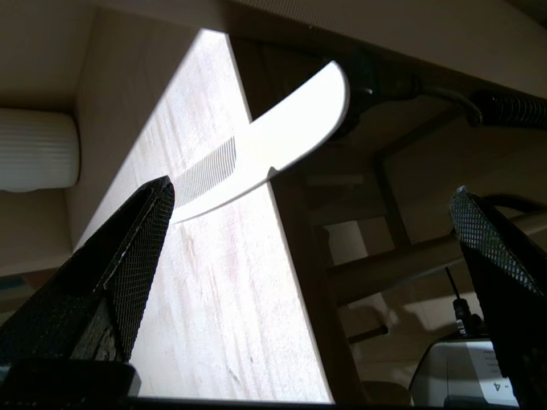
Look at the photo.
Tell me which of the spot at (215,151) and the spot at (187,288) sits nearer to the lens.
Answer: Looks like the spot at (215,151).
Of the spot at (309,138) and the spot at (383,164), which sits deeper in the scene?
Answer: Farther: the spot at (383,164)
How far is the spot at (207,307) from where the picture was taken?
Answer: 20.5 centimeters or so.
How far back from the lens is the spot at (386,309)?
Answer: Roughly 99.9 centimeters from the viewpoint.
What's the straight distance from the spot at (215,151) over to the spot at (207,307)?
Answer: About 8.6 centimeters.
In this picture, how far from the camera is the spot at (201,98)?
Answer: Looks like 19.5 centimeters.
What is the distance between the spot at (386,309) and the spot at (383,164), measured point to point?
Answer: It comes to 40.0 centimeters.
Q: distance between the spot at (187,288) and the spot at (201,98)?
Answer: Just about 11.1 centimeters.
